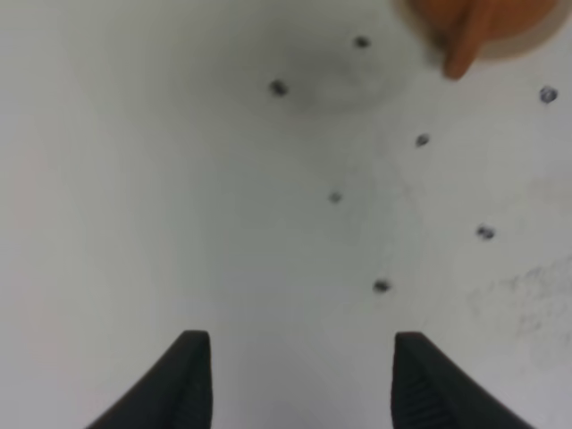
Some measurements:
For the jaws to reach the brown teapot, they need to travel 94 millimetres right, 57 millimetres up and 208 millimetres forward.
